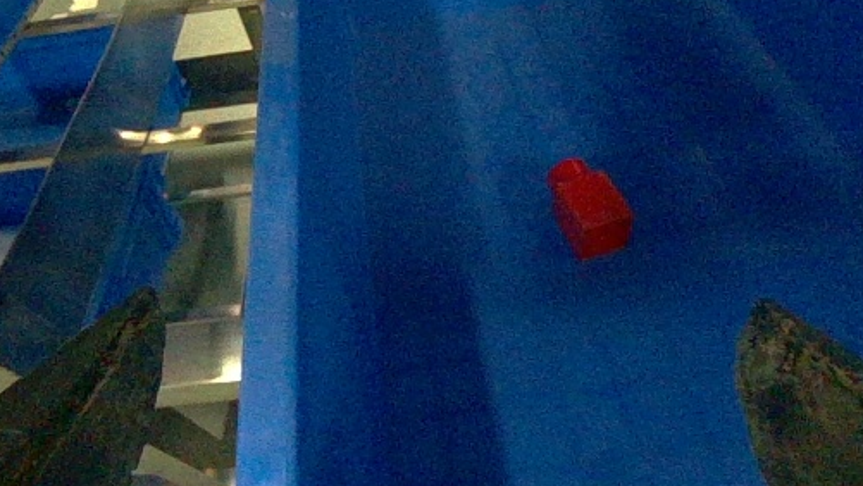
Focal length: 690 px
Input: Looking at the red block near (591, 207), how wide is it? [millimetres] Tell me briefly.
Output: The real width of the red block near (591, 207) is roughly 40 millimetres.
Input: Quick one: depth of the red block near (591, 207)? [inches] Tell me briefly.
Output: The distance between the lens and the red block near (591, 207) is 15.4 inches.
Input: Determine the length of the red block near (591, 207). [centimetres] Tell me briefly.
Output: In real life, the red block near (591, 207) is about 5.8 centimetres long.
